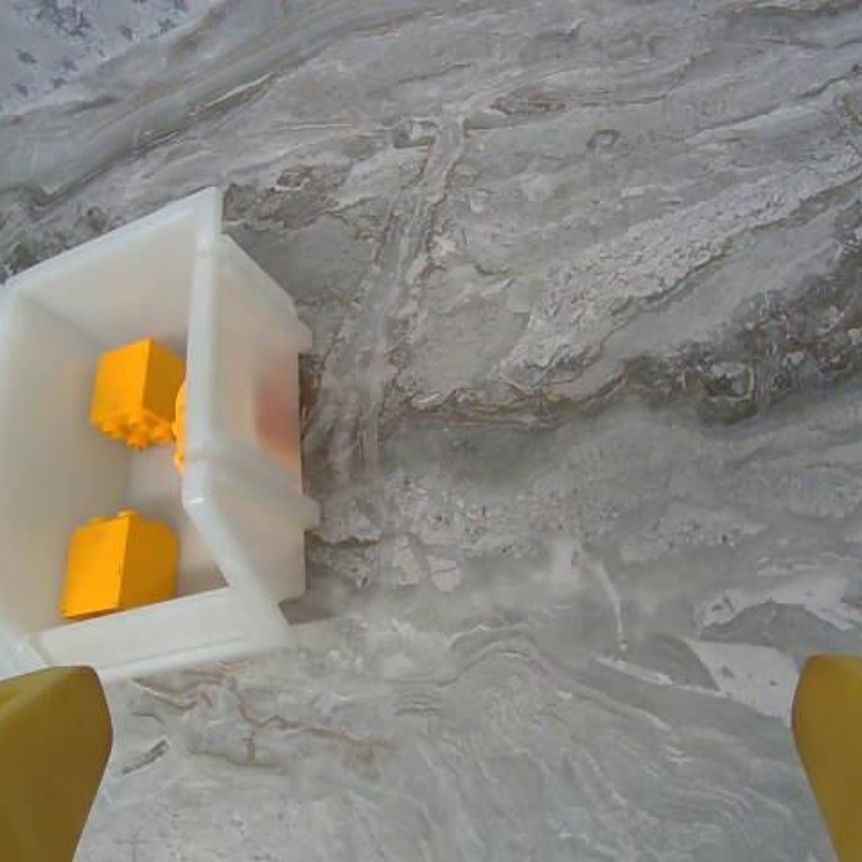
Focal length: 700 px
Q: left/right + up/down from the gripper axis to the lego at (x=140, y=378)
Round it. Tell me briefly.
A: Shift 14 centimetres to the left and 4 centimetres down.
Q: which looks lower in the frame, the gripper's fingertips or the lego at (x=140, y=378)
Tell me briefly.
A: In the frame, the gripper's fingertips appear lower than the lego at (x=140, y=378).
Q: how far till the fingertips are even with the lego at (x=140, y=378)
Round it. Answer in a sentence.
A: The along-axis distance from the fingertips to the lego at (x=140, y=378) works out to 24 centimetres.
